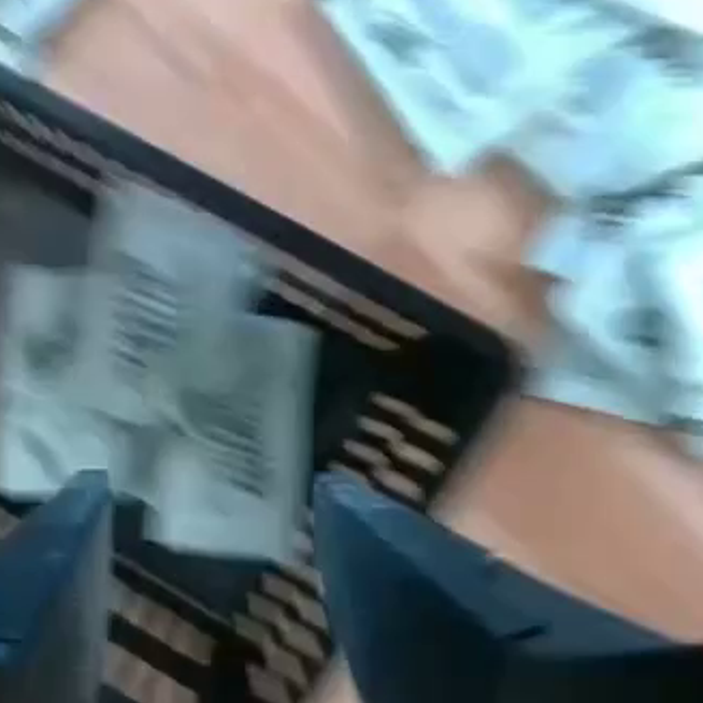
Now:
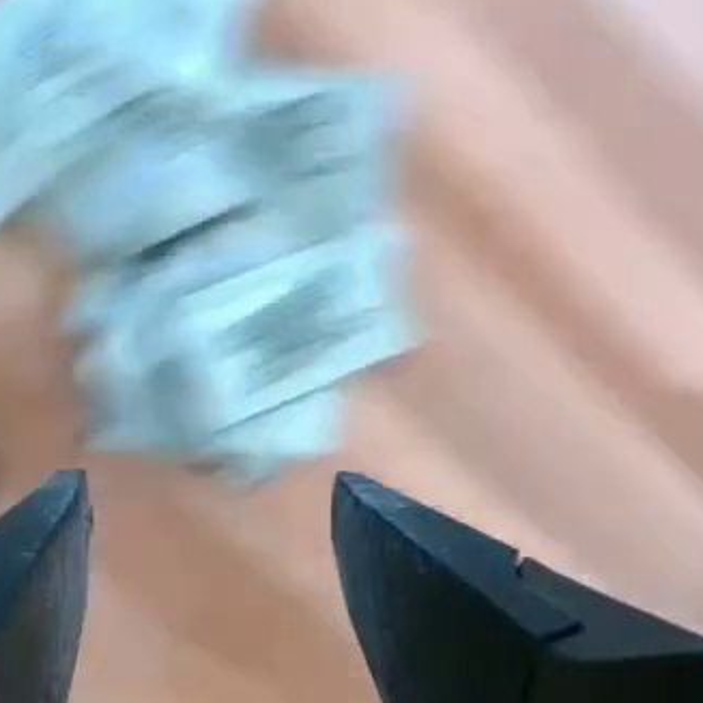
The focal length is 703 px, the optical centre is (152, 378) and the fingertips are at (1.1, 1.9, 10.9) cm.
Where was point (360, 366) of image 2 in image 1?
out of view
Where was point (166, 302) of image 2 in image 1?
[646, 246]
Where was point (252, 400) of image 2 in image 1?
out of view
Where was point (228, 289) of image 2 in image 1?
out of view
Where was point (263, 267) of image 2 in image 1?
out of view
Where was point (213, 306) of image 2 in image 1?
[702, 253]
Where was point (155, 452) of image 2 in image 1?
[609, 407]
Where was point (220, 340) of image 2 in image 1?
out of view
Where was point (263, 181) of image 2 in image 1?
out of view
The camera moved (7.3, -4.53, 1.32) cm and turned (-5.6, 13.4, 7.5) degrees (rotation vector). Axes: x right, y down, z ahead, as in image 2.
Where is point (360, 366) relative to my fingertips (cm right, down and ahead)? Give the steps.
Match in image 1: out of view, so can't triangulate
Depth by eye ≈ 19.0 cm
Right of the camera = (x − centre x) × depth / focal length = (360 − 152) × 19.0 / 703 = 5.6 cm
Down from the camera = (y − centre y) × depth / focal length = (366 − 378) × 19.0 / 703 = -0.3 cm
From the fingertips = (right, down, depth) − fingertips = (5.6, -0.3, 19.0) − (1.1, 1.9, 10.9) = (4.5, -2.2, 8.1) cm
Between the fingers? no
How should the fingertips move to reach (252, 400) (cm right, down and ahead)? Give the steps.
Match in image 1: out of view, so can't triangulate
Depth by eye ≈ 18.5 cm
Right of the camera = (x − centre x) × depth / focal length = (252 − 152) × 18.5 / 703 = 2.6 cm
Down from the camera = (y − centre y) × depth / focal length = (400 − 378) × 18.5 / 703 = 0.6 cm
From the fingertips = (right, down, depth) − fingertips = (2.6, 0.6, 18.5) − (1.1, 1.9, 10.9) = (1.5, -1.3, 7.6) cm
Between the fingers? no
